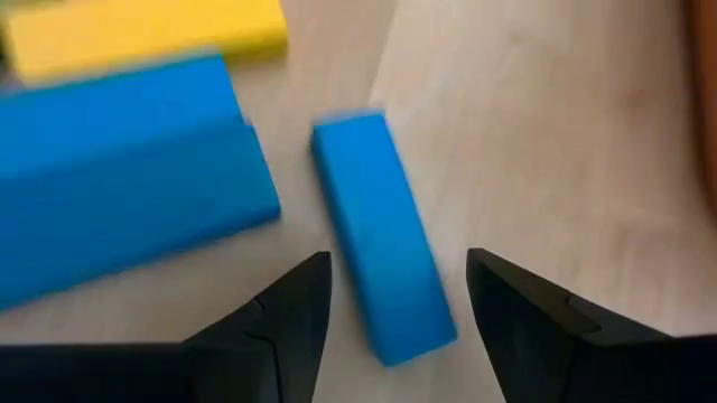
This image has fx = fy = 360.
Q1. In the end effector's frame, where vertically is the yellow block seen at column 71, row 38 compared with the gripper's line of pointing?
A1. 6.3 cm up.

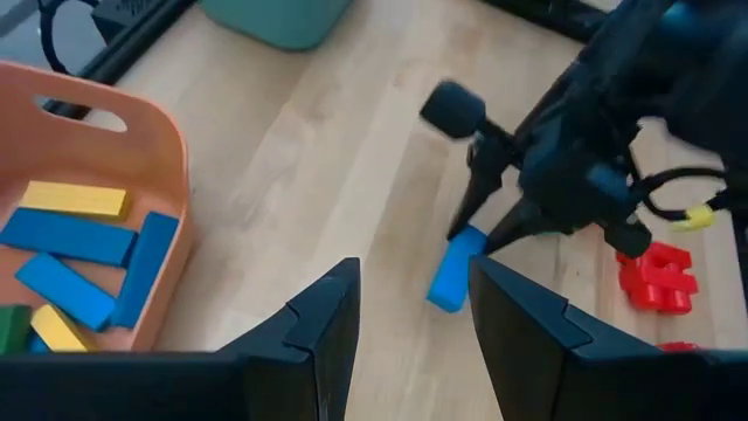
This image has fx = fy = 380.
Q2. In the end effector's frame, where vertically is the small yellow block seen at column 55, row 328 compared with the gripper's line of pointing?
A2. 10.5 cm down.

